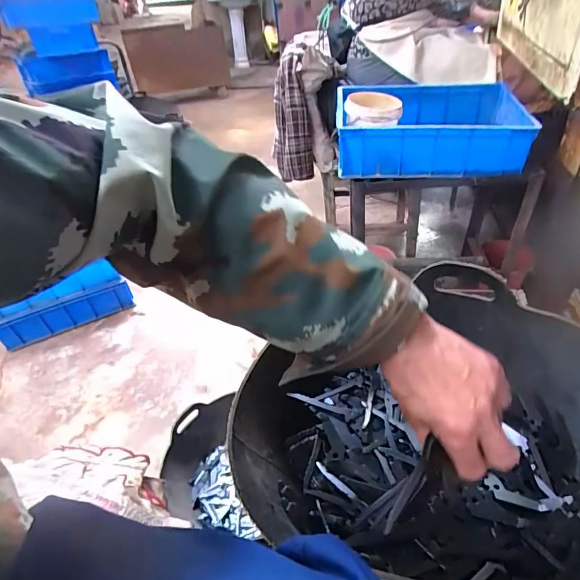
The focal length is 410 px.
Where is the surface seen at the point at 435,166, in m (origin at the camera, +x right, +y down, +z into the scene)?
(0.403, -0.340, 1.115)

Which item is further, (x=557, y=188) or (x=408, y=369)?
(x=557, y=188)

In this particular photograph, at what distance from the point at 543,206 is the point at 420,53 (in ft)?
2.356

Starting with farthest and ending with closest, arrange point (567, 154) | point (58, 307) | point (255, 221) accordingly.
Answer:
point (58, 307) > point (567, 154) > point (255, 221)

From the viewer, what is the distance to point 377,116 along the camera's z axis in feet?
3.656

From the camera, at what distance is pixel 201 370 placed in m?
1.596

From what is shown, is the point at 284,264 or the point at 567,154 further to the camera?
the point at 567,154

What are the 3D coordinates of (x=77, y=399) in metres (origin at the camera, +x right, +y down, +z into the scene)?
(-0.792, 0.413, 1.592)

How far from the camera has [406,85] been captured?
4.315ft

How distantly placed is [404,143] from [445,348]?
881 millimetres

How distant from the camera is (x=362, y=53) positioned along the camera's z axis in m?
1.413

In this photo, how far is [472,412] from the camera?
297mm

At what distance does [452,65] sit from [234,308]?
57.15 inches

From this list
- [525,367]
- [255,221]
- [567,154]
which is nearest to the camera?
[255,221]

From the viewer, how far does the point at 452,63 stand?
1.387 m

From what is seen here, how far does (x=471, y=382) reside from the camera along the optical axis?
30.4 centimetres

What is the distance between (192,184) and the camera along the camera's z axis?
0.906 feet

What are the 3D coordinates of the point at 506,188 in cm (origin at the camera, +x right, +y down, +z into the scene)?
(103.4, -48.2, 189.3)

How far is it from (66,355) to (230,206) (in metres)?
1.788

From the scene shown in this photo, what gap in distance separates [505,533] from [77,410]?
156.9 cm

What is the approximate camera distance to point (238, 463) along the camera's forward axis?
0.385m

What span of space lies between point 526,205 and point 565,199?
0.427 m

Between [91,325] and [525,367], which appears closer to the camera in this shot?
[525,367]
